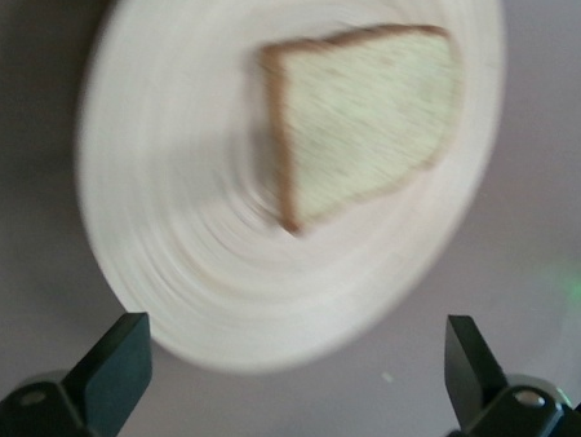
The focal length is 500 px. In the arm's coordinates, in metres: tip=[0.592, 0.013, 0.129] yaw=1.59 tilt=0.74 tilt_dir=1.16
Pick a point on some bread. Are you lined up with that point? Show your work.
Bread: pixel (364, 101)
Spot straight below the gripper: (149, 211)
Offset right in the image ≈ 0.140 m
Offset up in the image ≈ 0.034 m
Image right, in the arm's axes = (cos(yaw), sin(yaw)) = (cos(1.59), sin(1.59)) = (-0.019, 1.000)
Image up, in the arm's axes = (-sin(yaw), cos(yaw)) = (-1.000, -0.019)
Move = offset right × image right + offset up × image up = 0.140 × (-0.019, 1.000) + 0.034 × (-1.000, -0.019) = (-0.037, 0.139) m
Goal = tip + move = (0.592, 0.013) + (-0.037, 0.139) = (0.555, 0.152) m
Distance to move = √((-0.037)² + 0.139²) = 0.144 m
Lined up (within 0.02 m)? 0.144 ≥ 0.02, so no
